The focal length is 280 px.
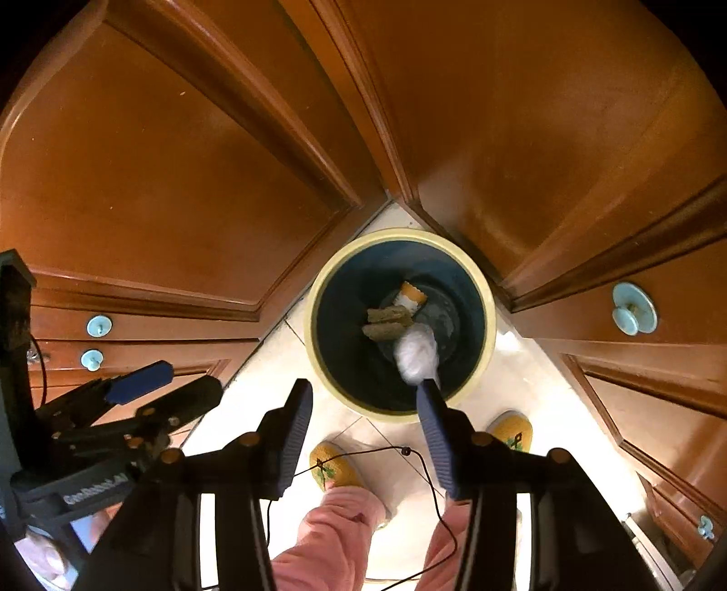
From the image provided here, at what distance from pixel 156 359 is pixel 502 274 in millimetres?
529

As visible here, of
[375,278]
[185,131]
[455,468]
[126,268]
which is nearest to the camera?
[455,468]

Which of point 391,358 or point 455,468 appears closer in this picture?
point 455,468

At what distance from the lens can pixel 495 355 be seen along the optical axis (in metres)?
0.52

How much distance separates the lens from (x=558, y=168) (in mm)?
106

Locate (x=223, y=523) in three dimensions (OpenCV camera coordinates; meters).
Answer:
(-0.033, 0.049, 0.045)

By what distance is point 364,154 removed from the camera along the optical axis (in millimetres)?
372

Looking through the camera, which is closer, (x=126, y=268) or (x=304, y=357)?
(x=126, y=268)

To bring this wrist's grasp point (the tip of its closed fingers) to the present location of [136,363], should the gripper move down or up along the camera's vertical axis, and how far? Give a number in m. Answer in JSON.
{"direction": "down", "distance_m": 0.041}

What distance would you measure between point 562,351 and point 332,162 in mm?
434

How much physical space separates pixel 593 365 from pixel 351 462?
20.63 inches

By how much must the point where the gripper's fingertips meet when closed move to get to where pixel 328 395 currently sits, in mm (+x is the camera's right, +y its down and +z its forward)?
(-83, 153, 481)

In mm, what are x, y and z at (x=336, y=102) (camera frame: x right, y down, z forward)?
(-33, -246, 257)

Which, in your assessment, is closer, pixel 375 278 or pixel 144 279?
pixel 144 279

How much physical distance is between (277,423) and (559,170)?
0.18 metres

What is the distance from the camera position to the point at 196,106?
0.509 feet

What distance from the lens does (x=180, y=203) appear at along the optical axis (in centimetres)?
22.4

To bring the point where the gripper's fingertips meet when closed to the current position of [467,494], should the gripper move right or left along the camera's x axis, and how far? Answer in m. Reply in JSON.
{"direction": "right", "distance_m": 0.028}

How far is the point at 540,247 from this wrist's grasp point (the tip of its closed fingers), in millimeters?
181

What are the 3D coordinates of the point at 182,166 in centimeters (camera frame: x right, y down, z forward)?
(-17.1, -13.8, 19.4)

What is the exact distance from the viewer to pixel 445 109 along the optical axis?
0.482 feet

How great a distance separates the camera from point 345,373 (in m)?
0.40

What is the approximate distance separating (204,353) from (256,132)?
391 mm

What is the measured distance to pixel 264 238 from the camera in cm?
37.3

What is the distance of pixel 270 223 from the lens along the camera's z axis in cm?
35.8

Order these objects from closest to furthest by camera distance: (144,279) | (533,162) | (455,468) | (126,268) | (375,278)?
(455,468)
(533,162)
(126,268)
(144,279)
(375,278)

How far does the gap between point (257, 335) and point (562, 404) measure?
0.68 metres
